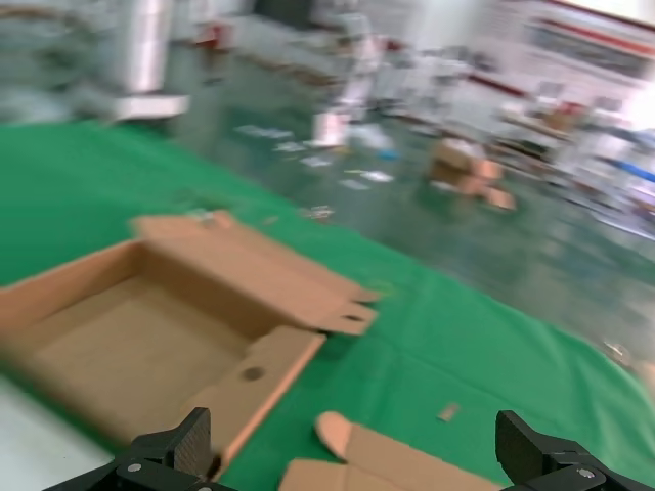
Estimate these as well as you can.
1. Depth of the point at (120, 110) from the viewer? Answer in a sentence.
The z-distance from the camera to the point at (120, 110) is 2.55 meters.
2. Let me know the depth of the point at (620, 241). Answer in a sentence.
From where the picture was taken, the point at (620, 241) is about 3.77 meters away.
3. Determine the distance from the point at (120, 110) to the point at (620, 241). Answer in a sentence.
The point at (620, 241) lies at a distance from the point at (120, 110) of about 4.36 meters.
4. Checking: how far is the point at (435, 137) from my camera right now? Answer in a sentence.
The camera is separated from the point at (435, 137) by 4.97 meters.
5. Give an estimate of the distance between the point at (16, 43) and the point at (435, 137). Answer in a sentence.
The straight-line distance between the point at (16, 43) and the point at (435, 137) is 4.33 meters.
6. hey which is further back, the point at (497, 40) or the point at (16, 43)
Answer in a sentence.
Comparing how far the point at (497, 40) and the point at (16, 43) are from the camera, the farther is the point at (497, 40).
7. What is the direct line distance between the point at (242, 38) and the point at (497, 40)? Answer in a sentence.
The real-world distance between the point at (242, 38) and the point at (497, 40) is approximately 3.01 meters.
